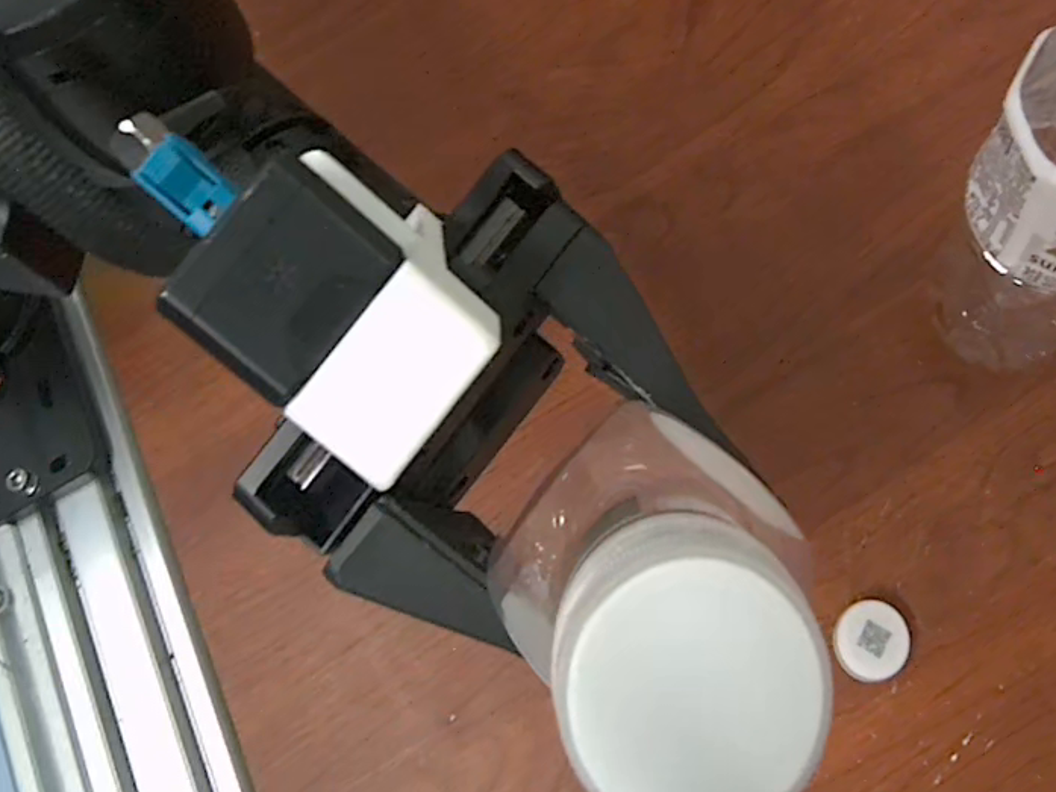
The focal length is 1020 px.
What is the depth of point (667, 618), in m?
0.152
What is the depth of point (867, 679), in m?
0.415
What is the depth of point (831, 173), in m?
0.491
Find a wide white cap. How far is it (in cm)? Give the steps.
Location: (687, 635)
Edge pixels: (556, 705), (826, 651)
Size in the image = √((826 − 556)² + (705 − 651)²) = 275 px
True size ≈ 4.1 cm
Depth = focal length × true size / size in the image = 1020 × 4.1 / 275 = 15.2 cm
